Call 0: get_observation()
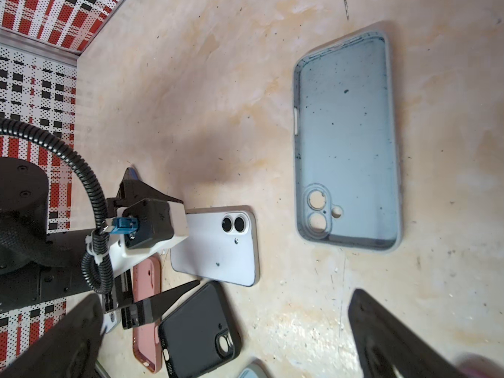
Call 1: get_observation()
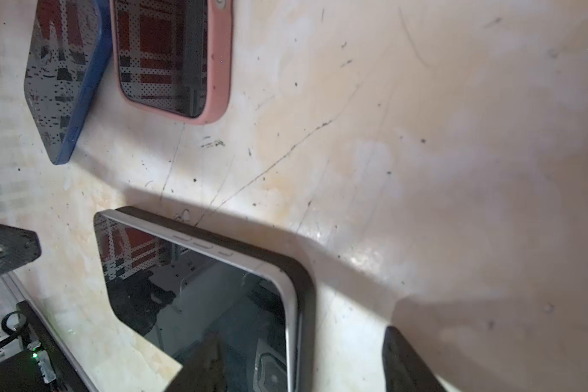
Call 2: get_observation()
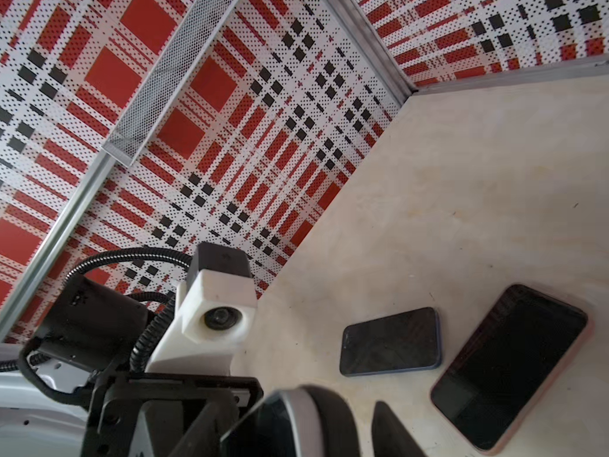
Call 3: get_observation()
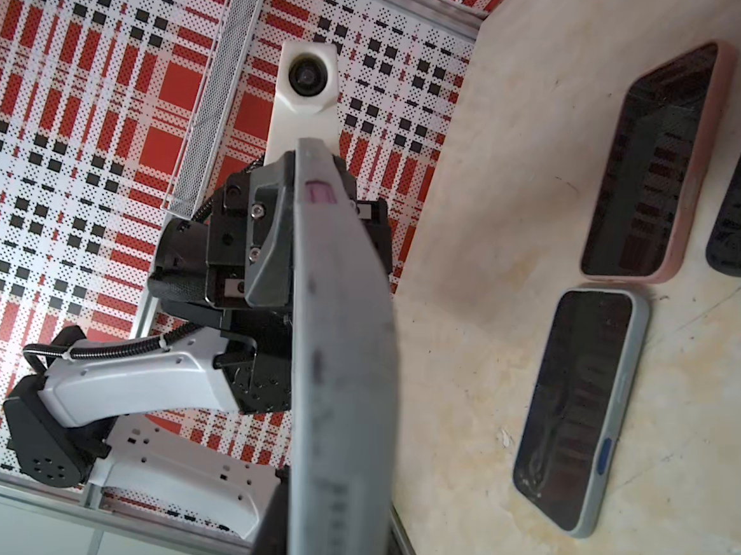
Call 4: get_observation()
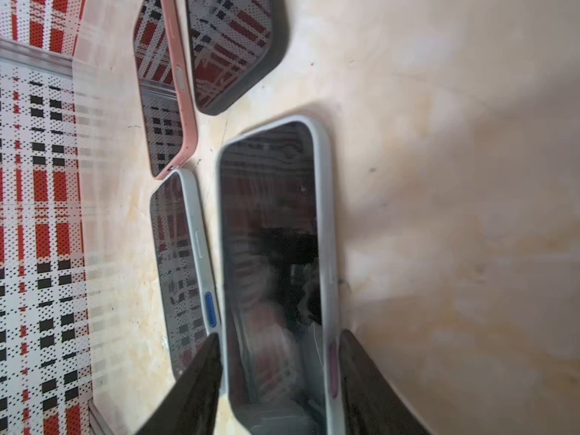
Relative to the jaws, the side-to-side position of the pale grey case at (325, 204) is 0.021 m to the right.
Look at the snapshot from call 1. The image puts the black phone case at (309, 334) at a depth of 0.113 m.
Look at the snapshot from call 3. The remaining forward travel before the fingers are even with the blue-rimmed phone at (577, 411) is 0.151 m.
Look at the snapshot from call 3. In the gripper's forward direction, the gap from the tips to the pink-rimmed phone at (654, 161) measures 0.221 m.
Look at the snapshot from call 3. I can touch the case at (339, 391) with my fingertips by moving 0.004 m to the right, 0.051 m up and 0.021 m back.
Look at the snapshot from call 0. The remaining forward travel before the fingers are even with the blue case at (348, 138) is 0.121 m.
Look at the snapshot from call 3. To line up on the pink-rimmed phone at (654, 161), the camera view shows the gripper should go up.
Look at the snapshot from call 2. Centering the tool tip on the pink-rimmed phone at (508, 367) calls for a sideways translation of 0.203 m to the right.
